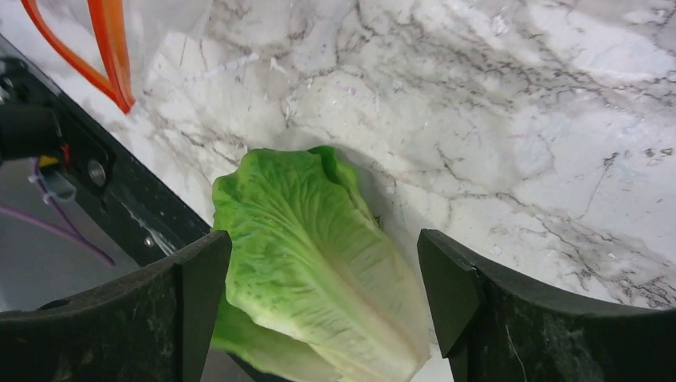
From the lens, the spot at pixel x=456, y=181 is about 0.23 meters away.
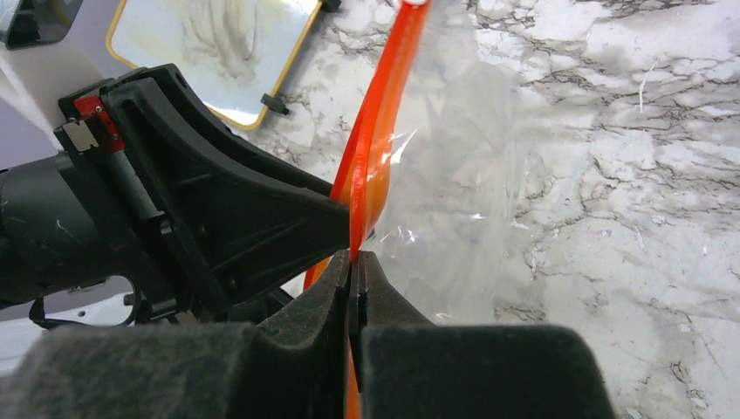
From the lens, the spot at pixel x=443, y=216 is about 0.36 meters away.
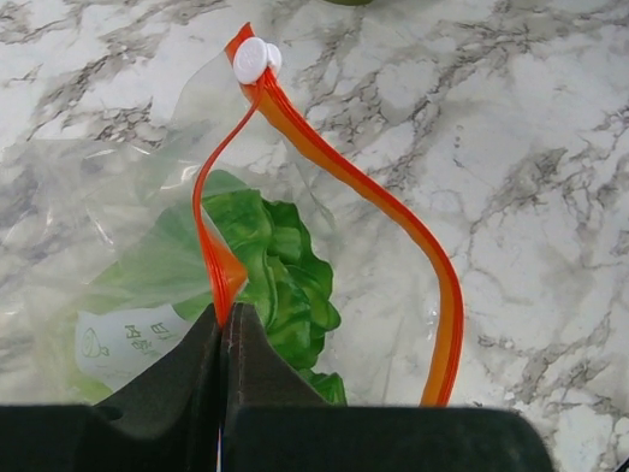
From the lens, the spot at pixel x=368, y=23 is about 0.49 meters away.
